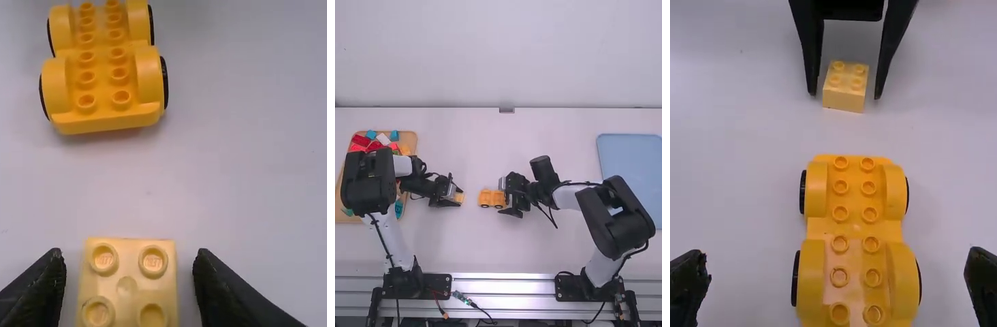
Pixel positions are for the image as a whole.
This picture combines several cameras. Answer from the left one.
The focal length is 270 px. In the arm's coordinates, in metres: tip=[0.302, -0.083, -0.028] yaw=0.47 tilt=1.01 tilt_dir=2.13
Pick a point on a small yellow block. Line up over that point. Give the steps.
Small yellow block: pixel (128, 288)
Going straight down, the gripper lands at: (127, 262)
Offset right in the picture ≈ 0.001 m
Offset up in the picture ≈ -0.009 m
Picture right, in the arm's axes = (cos(yaw), sin(yaw)) = (cos(0.47), sin(0.47)) = (0.892, 0.453)
Picture up, in the arm's axes = (-sin(yaw), cos(yaw)) = (-0.453, 0.892)
Move = offset right × picture right + offset up × picture up = 0.001 × (0.892, 0.453) + (-0.009) × (-0.453, 0.892) = (0.005, -0.008) m
Target = tip + move = (0.302, -0.083) + (0.005, -0.008) = (0.307, -0.091) m
Distance to move = √(0.005² + (-0.008)²) = 0.009 m
Already lined up (within 0.02 m)? 0.009 < 0.02, so yes
